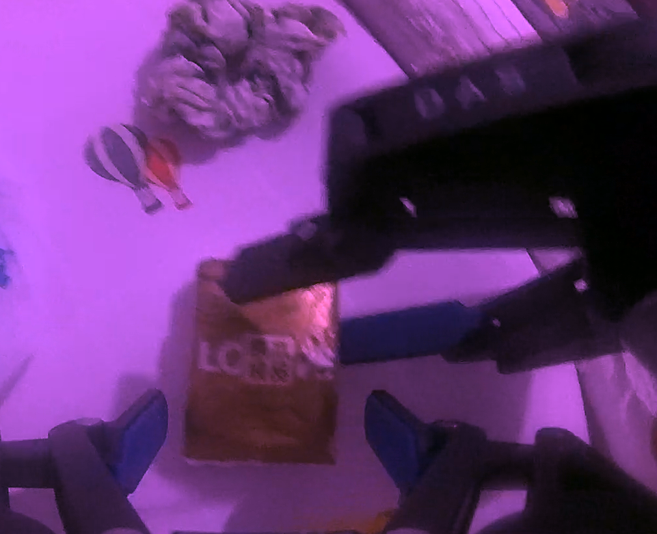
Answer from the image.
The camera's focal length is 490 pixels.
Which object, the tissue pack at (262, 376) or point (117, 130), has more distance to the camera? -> point (117, 130)
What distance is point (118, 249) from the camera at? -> approximately 7.3 inches
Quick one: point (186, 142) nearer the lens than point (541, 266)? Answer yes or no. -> yes
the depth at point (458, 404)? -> approximately 8.3 inches
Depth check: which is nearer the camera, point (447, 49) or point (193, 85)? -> point (193, 85)
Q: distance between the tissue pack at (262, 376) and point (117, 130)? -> approximately 5.4 inches
